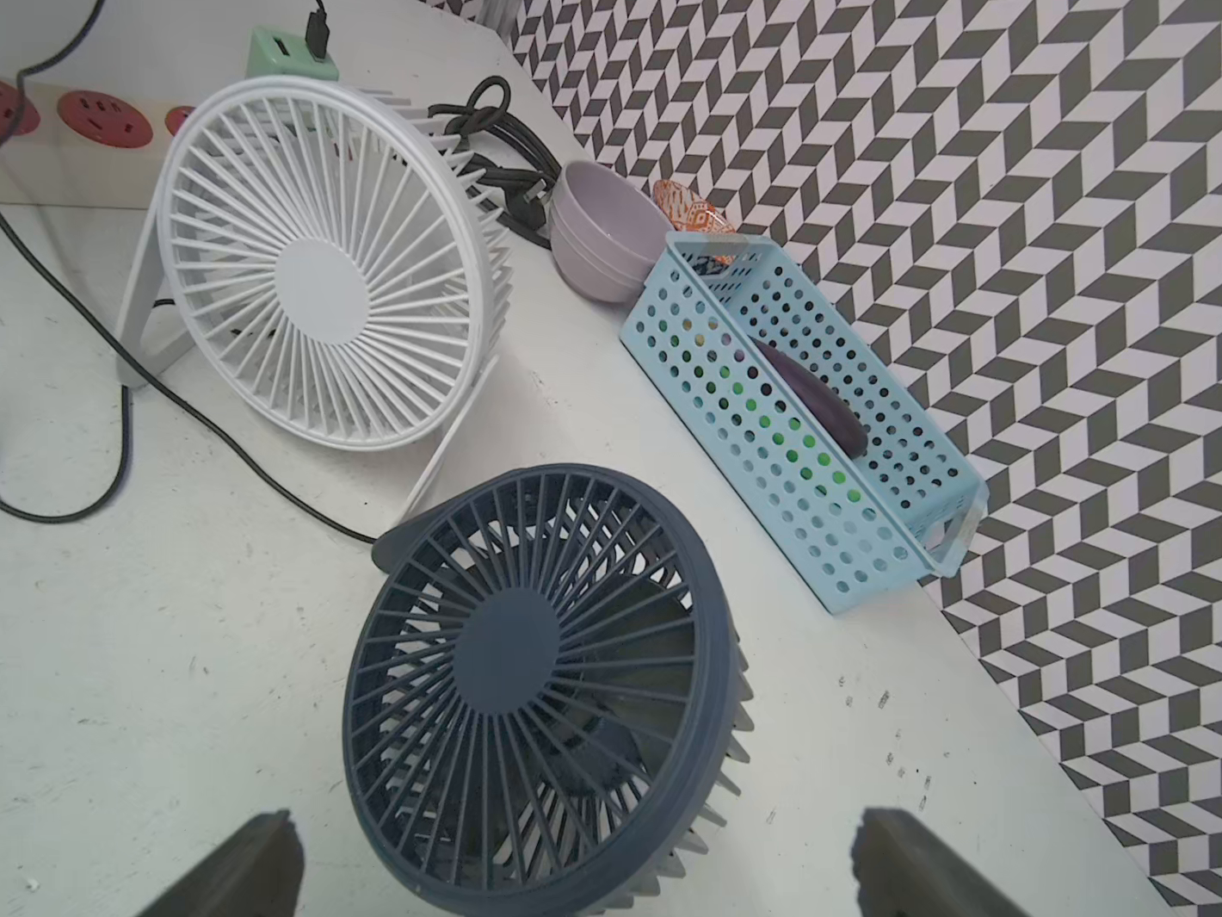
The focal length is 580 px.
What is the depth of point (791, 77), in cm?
52.7
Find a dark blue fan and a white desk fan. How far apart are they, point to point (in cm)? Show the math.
Dark blue fan: at (534, 675), depth: about 16.2 cm
White desk fan: at (328, 281), depth: about 22.4 cm
Offset across the image: about 14.8 cm
Depth offset = 22.4 - 16.2 = 6.2 cm
Straight-line distance = sqrt(offset across the image^2 + depth offset^2) = sqrt(14.8^2 + 6.2^2) = 16.0 cm
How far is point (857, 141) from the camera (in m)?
0.502
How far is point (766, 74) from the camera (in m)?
0.543
